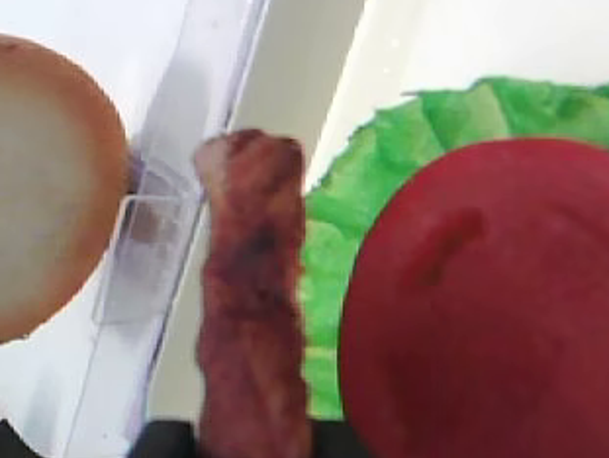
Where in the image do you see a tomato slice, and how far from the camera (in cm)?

(553, 374), 16.3 cm

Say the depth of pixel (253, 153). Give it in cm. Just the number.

12.3

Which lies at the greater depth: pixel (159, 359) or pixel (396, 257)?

pixel (159, 359)

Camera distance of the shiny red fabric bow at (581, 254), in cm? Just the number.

not visible

